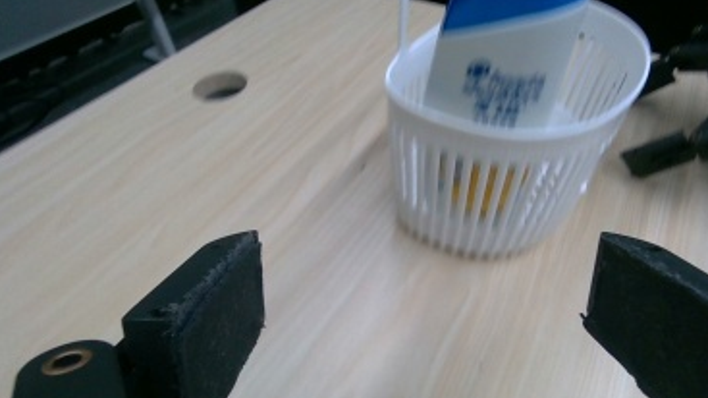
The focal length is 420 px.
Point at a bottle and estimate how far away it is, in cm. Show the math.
Position in the image: (508, 37)
Edges: (442, 30), (564, 68)
Size in pixels = sqrt((564 - 442)^2 + (68 - 30)^2) = 128 px
Physical size ≈ 6.3 cm
Depth = focal length * physical size / size in pixels = 420 * 6.3 / 128 = 20.7 cm
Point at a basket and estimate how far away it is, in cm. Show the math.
Position in the image: (490, 182)
Edges: (390, 145), (622, 119)
Size in pixels = sqrt((622 - 390)^2 + (145 - 119)^2) = 233 px
Physical size ≈ 11.3 cm
Depth = focal length * physical size / size in pixels = 420 * 11.3 / 233 = 20.4 cm
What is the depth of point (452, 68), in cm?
20.5
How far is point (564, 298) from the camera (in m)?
0.242
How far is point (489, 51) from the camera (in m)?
0.194
